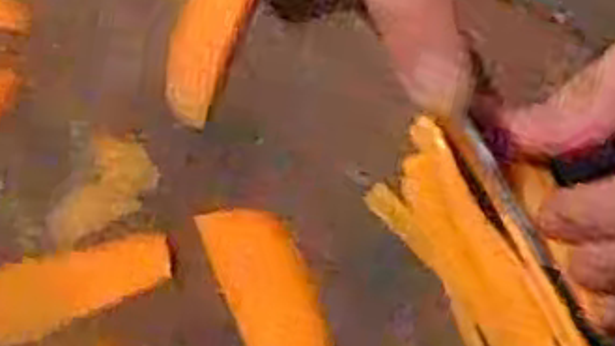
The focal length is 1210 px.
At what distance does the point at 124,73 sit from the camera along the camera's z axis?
0.35 meters

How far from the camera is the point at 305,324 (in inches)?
12.72

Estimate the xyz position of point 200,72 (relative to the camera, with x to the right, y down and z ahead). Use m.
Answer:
(-0.030, -0.029, 0.346)

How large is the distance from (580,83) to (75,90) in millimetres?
144

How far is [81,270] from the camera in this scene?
1.095 feet

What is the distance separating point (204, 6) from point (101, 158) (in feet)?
0.17

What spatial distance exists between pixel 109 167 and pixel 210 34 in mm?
48

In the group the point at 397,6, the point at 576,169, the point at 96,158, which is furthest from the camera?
the point at 96,158

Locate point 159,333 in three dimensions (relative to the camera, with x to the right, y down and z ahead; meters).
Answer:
(-0.040, 0.043, 0.325)

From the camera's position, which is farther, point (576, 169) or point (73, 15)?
point (73, 15)

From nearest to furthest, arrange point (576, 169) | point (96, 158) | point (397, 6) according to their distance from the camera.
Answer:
1. point (397, 6)
2. point (576, 169)
3. point (96, 158)

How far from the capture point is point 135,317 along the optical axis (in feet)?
1.07

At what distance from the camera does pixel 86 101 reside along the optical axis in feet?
1.16

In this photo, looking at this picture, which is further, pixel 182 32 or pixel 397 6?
pixel 182 32

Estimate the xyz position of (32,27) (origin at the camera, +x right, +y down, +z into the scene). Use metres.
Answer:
(-0.080, -0.042, 0.357)

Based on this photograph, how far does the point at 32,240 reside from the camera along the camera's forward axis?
0.34m

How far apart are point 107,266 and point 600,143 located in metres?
0.14

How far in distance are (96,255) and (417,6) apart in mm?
123

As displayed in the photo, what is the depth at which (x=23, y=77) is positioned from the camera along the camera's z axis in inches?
13.94

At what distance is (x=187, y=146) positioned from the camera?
344mm

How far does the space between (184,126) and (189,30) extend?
29 mm

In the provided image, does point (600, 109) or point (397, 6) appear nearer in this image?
point (397, 6)

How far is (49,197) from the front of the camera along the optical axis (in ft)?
1.13
